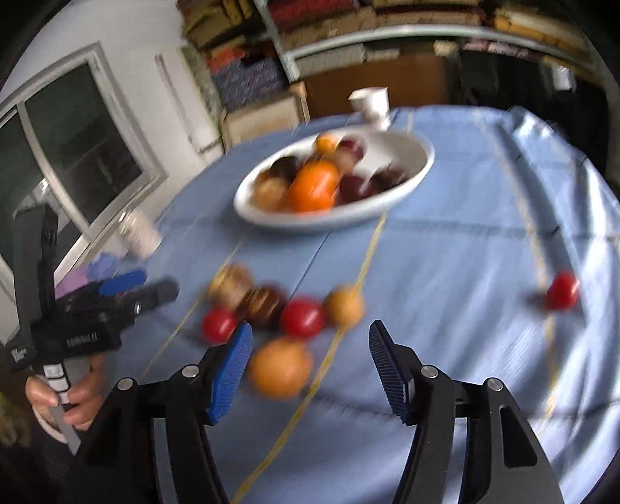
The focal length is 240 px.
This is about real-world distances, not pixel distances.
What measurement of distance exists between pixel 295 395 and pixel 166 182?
1506mm

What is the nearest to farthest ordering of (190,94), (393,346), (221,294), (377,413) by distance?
(393,346)
(377,413)
(221,294)
(190,94)

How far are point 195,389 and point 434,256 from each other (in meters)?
0.184

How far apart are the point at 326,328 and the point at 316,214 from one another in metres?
0.094

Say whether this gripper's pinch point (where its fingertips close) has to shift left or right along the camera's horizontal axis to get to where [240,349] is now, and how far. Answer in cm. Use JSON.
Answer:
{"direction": "left", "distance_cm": 3.3}

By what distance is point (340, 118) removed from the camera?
0.544 m

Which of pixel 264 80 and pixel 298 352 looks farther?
pixel 264 80

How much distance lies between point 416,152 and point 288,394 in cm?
29.1

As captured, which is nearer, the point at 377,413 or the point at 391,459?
the point at 391,459

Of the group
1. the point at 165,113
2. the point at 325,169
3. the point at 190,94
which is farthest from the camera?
the point at 190,94

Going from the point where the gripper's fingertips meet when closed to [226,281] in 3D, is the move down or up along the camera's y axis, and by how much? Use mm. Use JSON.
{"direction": "up", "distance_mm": 23}

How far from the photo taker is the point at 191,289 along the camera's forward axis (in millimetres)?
251

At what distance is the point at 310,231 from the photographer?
0.248m

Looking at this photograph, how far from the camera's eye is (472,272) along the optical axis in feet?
0.506

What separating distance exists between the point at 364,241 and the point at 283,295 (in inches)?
3.48

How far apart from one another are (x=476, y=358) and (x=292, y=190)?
0.202 metres

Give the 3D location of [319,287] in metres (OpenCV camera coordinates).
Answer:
(0.006, 0.018, 0.195)

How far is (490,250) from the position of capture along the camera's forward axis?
0.522ft

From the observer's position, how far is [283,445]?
0.115 m

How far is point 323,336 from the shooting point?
0.164 metres

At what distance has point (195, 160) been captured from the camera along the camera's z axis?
134.6 cm

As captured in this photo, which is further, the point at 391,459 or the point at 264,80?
the point at 264,80

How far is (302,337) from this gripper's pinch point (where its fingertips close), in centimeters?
2.4

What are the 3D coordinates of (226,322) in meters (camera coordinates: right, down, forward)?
(-0.066, 0.045, 0.175)

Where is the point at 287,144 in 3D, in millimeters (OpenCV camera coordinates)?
(-57, -286, 513)

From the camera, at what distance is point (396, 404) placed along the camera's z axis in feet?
0.233

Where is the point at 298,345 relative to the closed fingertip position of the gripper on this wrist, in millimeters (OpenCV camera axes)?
(-10, 16, 20)
